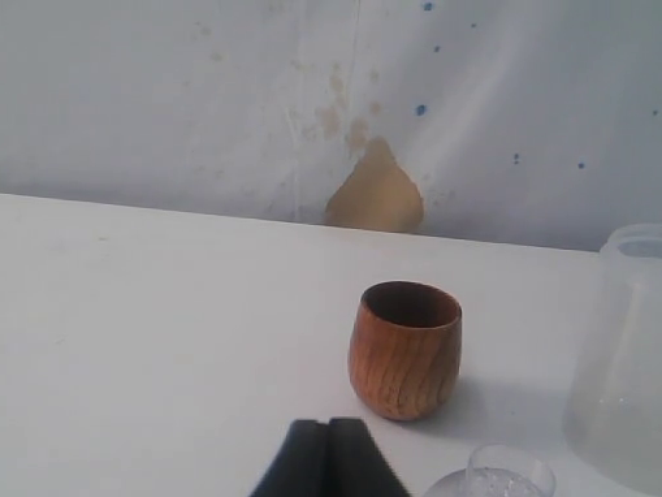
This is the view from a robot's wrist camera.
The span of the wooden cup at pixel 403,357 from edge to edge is 7.0 centimeters.
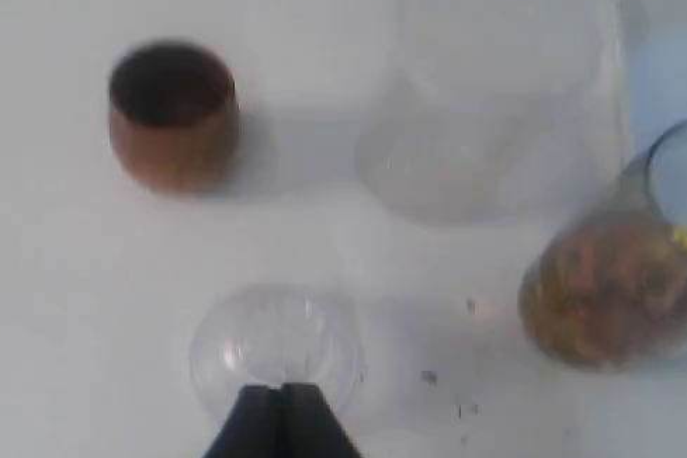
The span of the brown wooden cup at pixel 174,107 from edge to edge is 6.6 centimeters.
